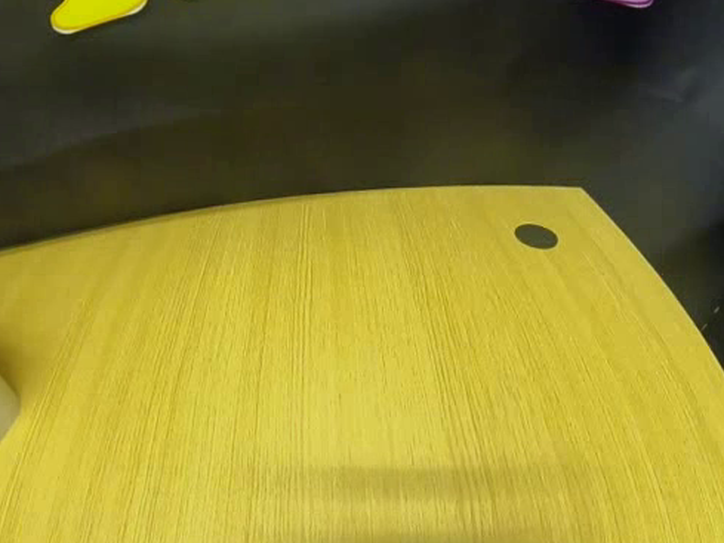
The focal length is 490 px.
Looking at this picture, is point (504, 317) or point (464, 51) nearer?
point (504, 317)

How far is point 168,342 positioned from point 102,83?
0.37 meters

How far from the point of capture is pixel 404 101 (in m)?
0.56

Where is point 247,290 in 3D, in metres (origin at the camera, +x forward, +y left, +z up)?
(0.507, 0.123, -0.022)

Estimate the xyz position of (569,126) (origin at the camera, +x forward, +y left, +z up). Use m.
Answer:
(0.588, -0.288, 0.240)

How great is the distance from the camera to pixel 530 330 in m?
0.45

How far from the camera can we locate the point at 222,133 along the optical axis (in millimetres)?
566

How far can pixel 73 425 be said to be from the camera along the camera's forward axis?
0.36 m

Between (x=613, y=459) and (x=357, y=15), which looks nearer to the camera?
(x=613, y=459)

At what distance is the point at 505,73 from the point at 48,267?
2.251 feet

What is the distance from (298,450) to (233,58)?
48.0 cm

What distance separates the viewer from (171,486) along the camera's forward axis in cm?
31.0

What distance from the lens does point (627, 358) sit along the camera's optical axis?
1.352ft

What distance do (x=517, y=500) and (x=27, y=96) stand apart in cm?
71.9

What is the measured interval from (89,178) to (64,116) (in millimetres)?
118

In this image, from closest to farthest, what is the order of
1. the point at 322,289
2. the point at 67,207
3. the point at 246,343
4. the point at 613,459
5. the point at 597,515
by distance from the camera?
the point at 597,515, the point at 613,459, the point at 246,343, the point at 322,289, the point at 67,207

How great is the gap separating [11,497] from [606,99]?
0.85 m

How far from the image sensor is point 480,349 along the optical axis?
42.6 cm

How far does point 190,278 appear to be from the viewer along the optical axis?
52.9cm

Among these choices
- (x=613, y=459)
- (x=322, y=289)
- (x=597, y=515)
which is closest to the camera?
(x=597, y=515)

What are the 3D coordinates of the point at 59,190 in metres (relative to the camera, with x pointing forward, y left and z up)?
(0.581, 0.422, 0.159)

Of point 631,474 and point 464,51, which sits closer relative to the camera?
point 631,474

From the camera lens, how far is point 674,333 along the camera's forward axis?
44.0 cm
